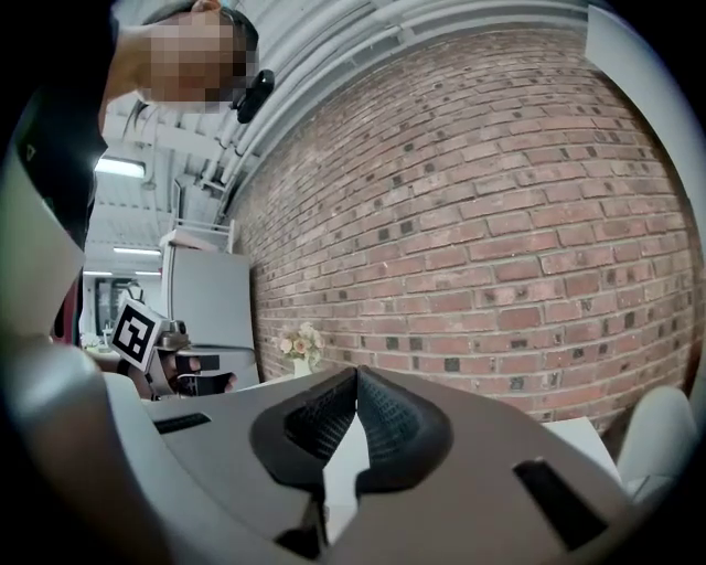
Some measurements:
> Check: point <288, 206> nearer than 600 millimeters to camera?
1: No 2: Yes
1
> From the viewpoint of this shot, is point <419, 176> under 900 millimeters away?
1: No 2: Yes
2
> Quick one: depth of point <458, 235>?
1: 832 millimeters 2: 411 millimeters
2
